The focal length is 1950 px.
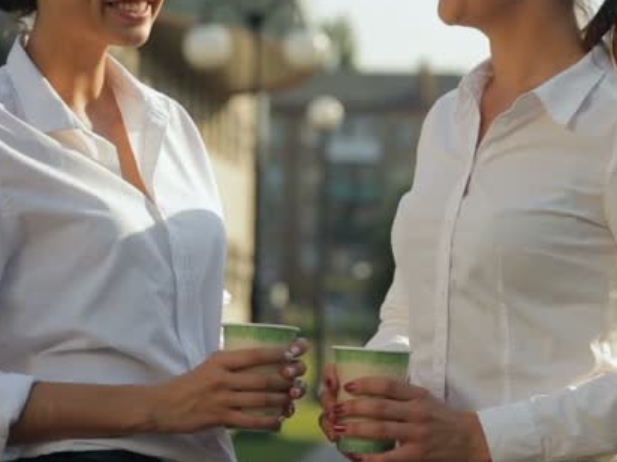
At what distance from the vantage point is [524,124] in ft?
10.5

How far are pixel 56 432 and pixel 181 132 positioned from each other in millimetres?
727

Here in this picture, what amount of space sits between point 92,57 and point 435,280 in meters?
0.72

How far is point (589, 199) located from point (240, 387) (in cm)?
62

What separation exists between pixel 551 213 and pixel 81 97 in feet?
2.89

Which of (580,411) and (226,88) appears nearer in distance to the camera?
(580,411)

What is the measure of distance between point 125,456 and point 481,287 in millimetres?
651

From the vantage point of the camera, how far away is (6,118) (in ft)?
10.5

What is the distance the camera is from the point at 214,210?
354cm

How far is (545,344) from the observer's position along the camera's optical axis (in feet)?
10.2

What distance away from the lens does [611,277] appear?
10.1ft

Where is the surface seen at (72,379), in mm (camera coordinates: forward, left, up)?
(3203, 387, -243)

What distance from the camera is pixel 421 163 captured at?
341 centimetres

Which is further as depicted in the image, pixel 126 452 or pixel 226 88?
pixel 226 88

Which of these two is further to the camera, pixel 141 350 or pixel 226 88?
pixel 226 88

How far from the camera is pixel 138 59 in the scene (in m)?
36.1

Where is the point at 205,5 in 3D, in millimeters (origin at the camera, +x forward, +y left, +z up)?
(22057, 1158, 2552)

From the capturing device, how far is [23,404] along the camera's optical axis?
3.08 m

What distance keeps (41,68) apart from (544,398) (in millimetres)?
1051

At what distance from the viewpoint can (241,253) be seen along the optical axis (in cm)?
5169

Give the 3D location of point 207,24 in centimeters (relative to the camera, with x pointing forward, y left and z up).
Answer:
(2032, 105, 215)
